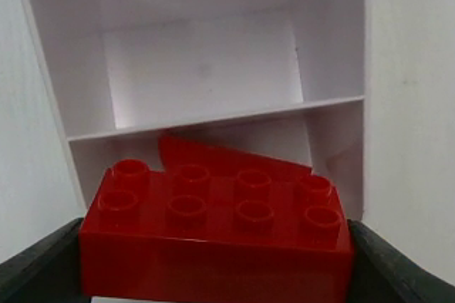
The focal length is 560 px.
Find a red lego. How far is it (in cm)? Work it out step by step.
Location: (186, 235)
Edge pixels: (83, 225), (350, 245)
Size in pixels = √((350 − 83)² + (245 − 225)²) = 268 px
Real size ≈ 6.2 cm
Distance from the camera = focal length × real size / size in pixels = 560 × 6.2 / 268 = 13.0 cm
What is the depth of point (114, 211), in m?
0.130
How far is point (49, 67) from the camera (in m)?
0.156
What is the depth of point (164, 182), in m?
0.148
